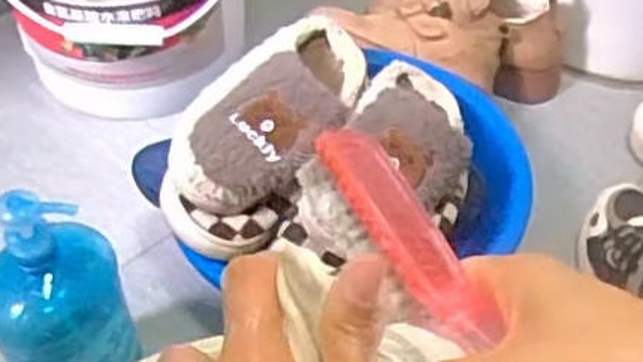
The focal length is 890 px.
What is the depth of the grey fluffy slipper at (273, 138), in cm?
80.2
